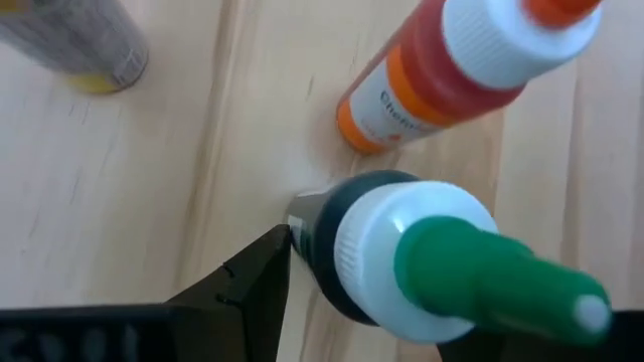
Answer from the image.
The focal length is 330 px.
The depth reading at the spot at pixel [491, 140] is 169 millimeters.
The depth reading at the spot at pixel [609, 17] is 191 millimeters.
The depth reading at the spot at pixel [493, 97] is 74 millimeters.
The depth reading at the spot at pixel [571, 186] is 178 millimeters.
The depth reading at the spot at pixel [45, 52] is 93 millimeters.
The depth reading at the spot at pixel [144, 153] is 132 millimeters.
